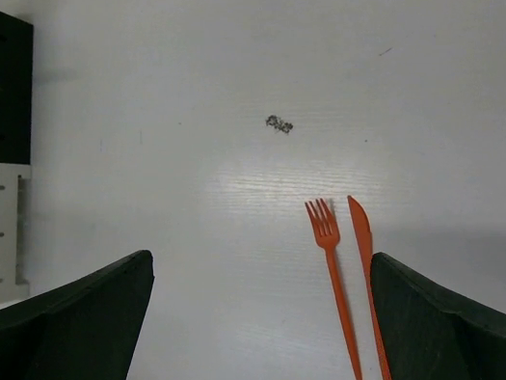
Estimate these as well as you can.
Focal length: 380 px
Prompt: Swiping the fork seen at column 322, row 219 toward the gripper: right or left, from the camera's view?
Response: left

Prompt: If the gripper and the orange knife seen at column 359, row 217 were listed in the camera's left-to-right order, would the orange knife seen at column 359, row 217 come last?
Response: yes

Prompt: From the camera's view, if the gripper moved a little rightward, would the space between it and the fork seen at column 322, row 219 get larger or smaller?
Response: smaller

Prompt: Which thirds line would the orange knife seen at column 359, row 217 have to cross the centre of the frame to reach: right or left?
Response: left

